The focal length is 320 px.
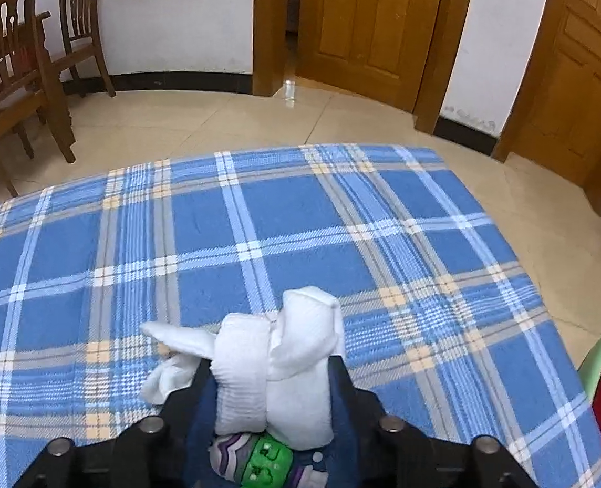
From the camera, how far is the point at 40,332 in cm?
12.8

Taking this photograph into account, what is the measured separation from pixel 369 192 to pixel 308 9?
1894mm

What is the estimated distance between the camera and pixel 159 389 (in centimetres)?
10.9

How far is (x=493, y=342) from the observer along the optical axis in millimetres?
149

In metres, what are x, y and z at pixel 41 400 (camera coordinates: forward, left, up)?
(0.104, 0.125, -0.072)

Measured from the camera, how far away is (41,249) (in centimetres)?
16.6

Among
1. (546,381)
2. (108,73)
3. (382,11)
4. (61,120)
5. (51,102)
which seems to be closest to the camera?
(546,381)

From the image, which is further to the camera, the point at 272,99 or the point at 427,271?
the point at 272,99

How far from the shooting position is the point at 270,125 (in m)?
1.416

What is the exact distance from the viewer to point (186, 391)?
8.4cm

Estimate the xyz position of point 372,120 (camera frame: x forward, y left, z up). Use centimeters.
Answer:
(155.4, -37.5, 64.2)

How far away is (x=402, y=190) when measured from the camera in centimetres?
22.8

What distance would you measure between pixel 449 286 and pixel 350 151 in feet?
0.452

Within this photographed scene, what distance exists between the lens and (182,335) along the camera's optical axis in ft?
0.352

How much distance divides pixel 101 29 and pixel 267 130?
1.377 metres

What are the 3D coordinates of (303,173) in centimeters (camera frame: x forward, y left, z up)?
(23.0, -0.3, 5.1)

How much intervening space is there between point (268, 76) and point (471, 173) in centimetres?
113.0

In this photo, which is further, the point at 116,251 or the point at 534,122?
the point at 534,122

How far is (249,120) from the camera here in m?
1.442

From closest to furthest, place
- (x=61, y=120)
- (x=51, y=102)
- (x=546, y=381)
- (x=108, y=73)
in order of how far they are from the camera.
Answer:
1. (x=546, y=381)
2. (x=51, y=102)
3. (x=61, y=120)
4. (x=108, y=73)

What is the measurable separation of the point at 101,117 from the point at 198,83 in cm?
59.2

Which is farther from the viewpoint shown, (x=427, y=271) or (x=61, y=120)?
(x=61, y=120)

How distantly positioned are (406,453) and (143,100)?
2.039 meters
